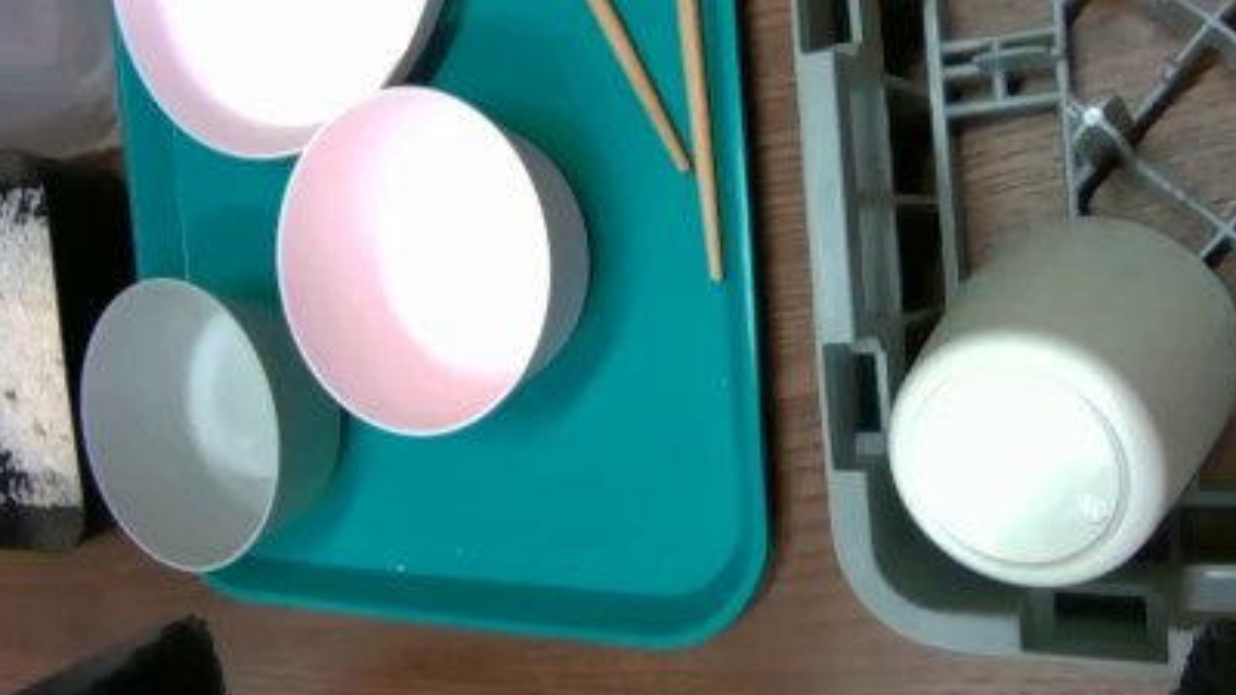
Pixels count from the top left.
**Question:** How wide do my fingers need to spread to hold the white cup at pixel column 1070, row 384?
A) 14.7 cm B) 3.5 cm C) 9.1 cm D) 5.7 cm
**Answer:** D)

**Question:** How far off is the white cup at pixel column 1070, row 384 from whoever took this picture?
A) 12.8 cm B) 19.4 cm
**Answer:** B)

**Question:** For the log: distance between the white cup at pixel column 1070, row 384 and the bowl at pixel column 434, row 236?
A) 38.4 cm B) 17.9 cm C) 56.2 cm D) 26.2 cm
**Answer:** D)

